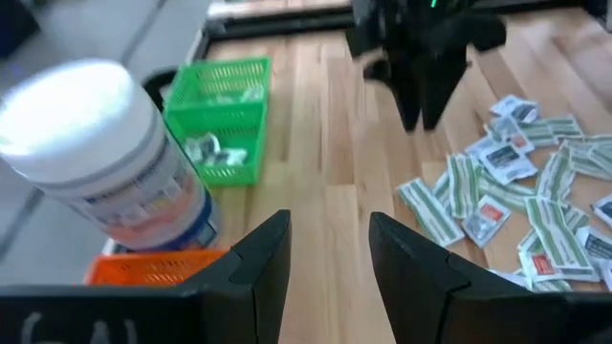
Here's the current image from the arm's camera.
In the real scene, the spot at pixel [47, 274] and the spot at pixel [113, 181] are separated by 172.3 centimetres, point to point.
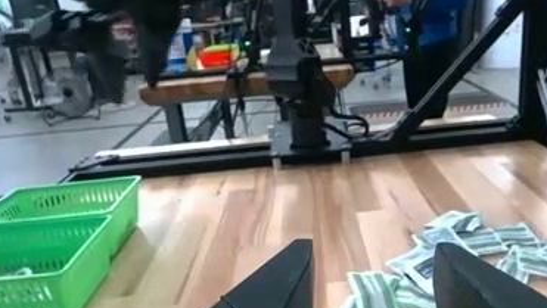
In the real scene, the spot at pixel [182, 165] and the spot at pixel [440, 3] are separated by 155.2 centimetres, point to point.
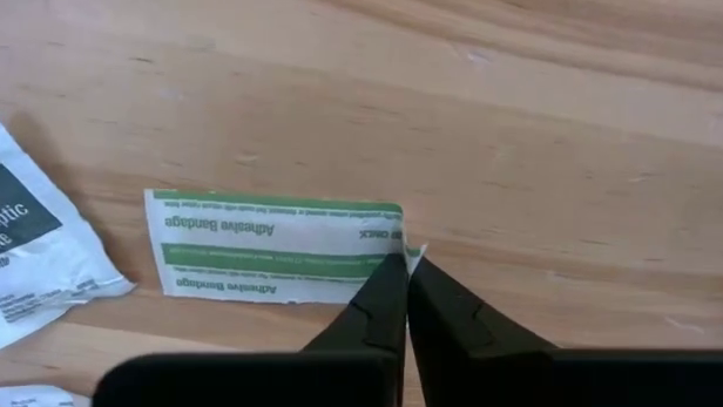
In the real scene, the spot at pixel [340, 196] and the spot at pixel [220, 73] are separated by 4.3 centimetres, point to point.
